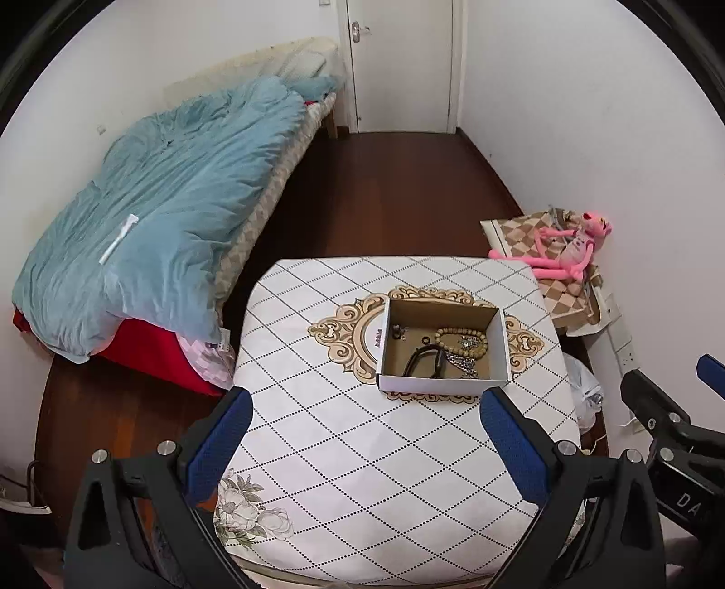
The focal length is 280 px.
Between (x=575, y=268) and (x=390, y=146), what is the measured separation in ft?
5.565

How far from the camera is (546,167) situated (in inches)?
35.73

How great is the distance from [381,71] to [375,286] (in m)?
2.095

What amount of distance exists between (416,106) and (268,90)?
129.4cm

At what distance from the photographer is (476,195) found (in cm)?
142.9

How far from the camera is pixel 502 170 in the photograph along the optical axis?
1.355 metres

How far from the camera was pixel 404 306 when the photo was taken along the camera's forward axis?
1.350 ft

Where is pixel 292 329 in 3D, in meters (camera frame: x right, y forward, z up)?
(-0.125, 0.465, -0.037)

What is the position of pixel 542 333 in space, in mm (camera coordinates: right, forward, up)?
(321, 428, -46)

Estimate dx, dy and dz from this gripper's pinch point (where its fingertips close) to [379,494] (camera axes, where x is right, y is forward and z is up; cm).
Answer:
(1.9, 17.8, -21.3)

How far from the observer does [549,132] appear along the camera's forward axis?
0.798m

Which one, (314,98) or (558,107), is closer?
(558,107)

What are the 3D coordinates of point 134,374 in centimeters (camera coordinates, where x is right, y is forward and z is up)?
(-100.7, 87.8, -29.4)

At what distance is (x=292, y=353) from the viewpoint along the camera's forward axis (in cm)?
43.8

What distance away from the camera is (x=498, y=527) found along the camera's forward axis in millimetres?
260

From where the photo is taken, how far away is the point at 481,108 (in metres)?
1.427

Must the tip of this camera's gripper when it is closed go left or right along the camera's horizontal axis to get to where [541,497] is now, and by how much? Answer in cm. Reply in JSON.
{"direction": "right", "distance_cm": 5.3}

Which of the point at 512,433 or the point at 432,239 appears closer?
the point at 512,433

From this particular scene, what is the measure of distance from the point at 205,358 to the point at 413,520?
49.0cm

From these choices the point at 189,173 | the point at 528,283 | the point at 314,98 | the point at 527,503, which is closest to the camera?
the point at 527,503

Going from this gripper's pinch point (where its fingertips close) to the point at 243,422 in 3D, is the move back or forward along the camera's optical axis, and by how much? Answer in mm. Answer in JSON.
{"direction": "back", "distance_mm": 32}

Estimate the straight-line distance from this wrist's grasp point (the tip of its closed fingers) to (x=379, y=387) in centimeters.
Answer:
26.7

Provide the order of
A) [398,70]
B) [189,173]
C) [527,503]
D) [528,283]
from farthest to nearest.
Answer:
1. [398,70]
2. [189,173]
3. [528,283]
4. [527,503]

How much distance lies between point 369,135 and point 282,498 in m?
2.420

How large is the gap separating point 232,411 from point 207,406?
3.092 feet

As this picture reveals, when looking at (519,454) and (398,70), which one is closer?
(519,454)

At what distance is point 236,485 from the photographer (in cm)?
31.3
